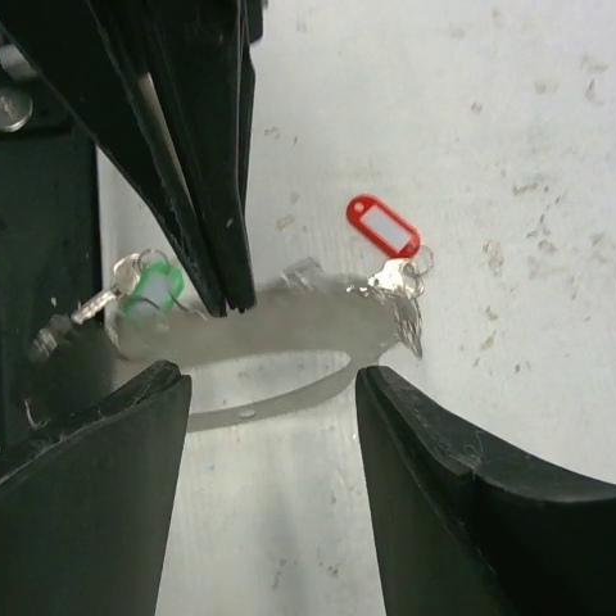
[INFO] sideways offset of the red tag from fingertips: Right 0.06 m
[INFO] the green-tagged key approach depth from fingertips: 0.13 m
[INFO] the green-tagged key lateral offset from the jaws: Left 0.07 m
